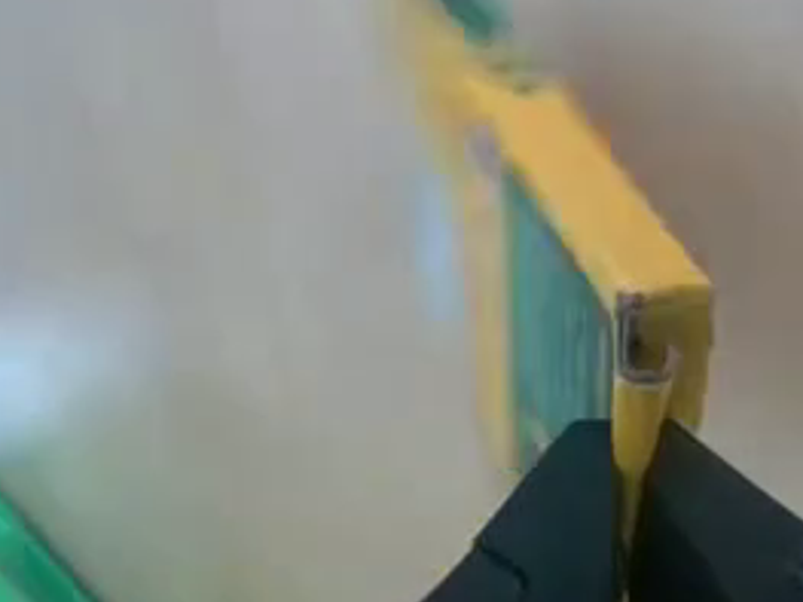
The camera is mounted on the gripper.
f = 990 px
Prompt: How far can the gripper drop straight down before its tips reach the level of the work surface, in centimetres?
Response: 7.7 cm

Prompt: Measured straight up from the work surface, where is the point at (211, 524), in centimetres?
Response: 0.0 cm

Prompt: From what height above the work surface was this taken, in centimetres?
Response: 17.2 cm

